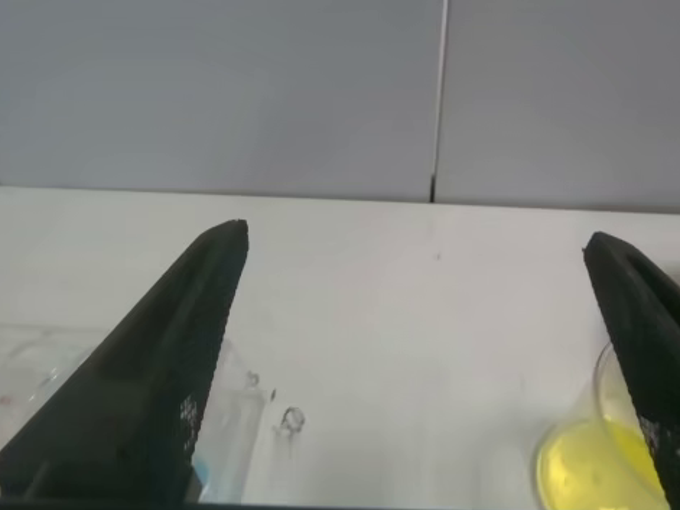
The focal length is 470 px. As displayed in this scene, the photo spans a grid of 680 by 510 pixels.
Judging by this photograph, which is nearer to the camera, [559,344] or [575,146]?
[559,344]

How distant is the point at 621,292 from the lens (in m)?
0.097

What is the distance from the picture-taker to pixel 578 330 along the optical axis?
0.981 ft

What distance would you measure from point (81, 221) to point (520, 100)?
1.203 feet

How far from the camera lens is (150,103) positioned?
1.176ft

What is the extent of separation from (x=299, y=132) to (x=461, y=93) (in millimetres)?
122

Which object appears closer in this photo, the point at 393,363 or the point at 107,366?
the point at 107,366

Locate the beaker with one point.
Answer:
[598,468]

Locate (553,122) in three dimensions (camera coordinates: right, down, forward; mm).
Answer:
(149, -92, 315)

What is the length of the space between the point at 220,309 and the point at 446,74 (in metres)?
0.255

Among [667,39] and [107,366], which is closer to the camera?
[107,366]

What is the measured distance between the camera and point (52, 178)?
438mm

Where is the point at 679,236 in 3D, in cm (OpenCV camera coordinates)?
(26.2, -1.5, 34.0)

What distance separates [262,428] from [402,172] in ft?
0.700

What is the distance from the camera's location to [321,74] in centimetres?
31.7

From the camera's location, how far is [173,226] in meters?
0.401

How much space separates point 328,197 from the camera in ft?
1.327

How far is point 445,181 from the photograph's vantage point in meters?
0.370
